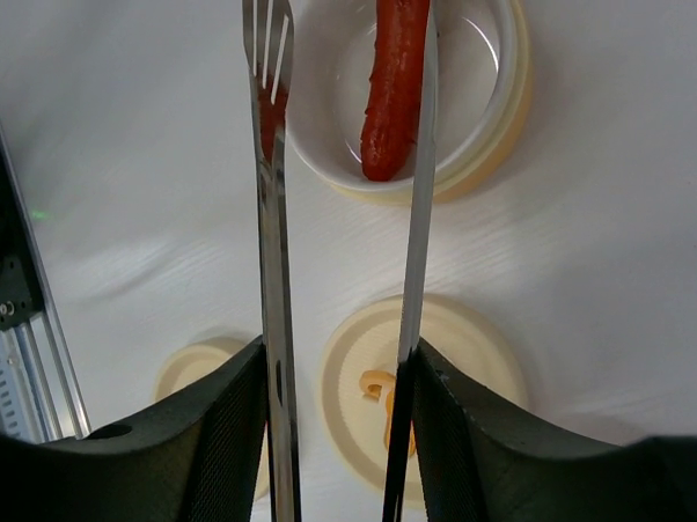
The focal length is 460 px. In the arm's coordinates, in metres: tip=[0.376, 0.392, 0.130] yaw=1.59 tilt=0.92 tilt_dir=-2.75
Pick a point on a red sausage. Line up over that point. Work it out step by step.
Red sausage: pixel (391, 115)
Where the gripper would land: (420, 313)
Offset right in the image ≈ -0.007 m
Offset up in the image ≈ 0.095 m
Image right, in the arm's axes = (cos(yaw), sin(yaw)) = (cos(1.59), sin(1.59)) = (-0.019, 1.000)
Image up, in the arm's axes = (-sin(yaw), cos(yaw)) = (-1.000, -0.019)
Move = offset right · image right + offset up · image up = -0.007 · (-0.019, 1.000) + 0.095 · (-1.000, -0.019) = (-0.095, -0.009) m
Goal = tip + move = (0.376, 0.392) + (-0.095, -0.009) = (0.281, 0.383) m
Distance to move = √((-0.095)² + (-0.009)²) = 0.095 m
Lined up before moving (within 0.02 m)? 0.095 ≥ 0.02, so no
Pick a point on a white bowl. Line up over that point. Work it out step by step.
White bowl: pixel (484, 41)
Where the gripper would land: (420, 313)
Offset right in the image ≈ 0.032 m
Offset up in the image ≈ 0.132 m
Image right, in the arm's axes = (cos(yaw), sin(yaw)) = (cos(1.59), sin(1.59)) = (-0.019, 1.000)
Image up, in the arm's axes = (-sin(yaw), cos(yaw)) = (-1.000, -0.019)
Move = offset right · image right + offset up · image up = 0.032 · (-0.019, 1.000) + 0.132 · (-1.000, -0.019) = (-0.133, 0.029) m
Goal = tip + move = (0.376, 0.392) + (-0.133, 0.029) = (0.243, 0.421) m
Distance to move = √((-0.133)² + 0.029²) = 0.136 m
Lined up before moving (within 0.02 m)? 0.136 ≥ 0.02, so no
